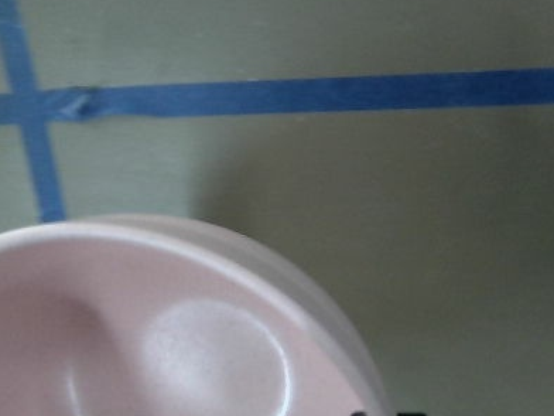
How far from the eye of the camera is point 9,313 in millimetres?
175

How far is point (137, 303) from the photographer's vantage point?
18.5 cm

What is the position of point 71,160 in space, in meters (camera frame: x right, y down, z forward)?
(-0.066, -0.015, 0.220)

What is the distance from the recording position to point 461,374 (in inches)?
8.25

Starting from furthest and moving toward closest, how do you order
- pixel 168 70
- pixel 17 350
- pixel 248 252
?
pixel 168 70
pixel 17 350
pixel 248 252

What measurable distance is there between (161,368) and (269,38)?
0.100 metres

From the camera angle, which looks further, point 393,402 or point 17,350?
point 393,402

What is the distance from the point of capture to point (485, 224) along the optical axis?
0.632 ft

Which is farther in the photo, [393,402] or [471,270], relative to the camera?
[393,402]

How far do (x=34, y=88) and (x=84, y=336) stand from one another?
81 millimetres

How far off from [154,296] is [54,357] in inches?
1.32

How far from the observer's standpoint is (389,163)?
0.637 ft

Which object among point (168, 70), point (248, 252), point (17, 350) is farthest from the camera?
point (168, 70)

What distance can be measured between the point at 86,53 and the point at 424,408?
157mm

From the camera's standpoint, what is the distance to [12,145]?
0.223 metres

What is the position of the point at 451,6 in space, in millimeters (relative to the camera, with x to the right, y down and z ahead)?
(48, -55, 176)

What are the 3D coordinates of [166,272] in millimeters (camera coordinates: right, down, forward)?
(-29, 17, 175)

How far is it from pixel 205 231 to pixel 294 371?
0.053 metres

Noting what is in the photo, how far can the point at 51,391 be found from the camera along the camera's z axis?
0.189 meters

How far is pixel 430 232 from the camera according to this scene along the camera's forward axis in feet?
0.648

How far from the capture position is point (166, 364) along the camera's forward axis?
0.629 feet

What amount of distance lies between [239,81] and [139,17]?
0.114 feet
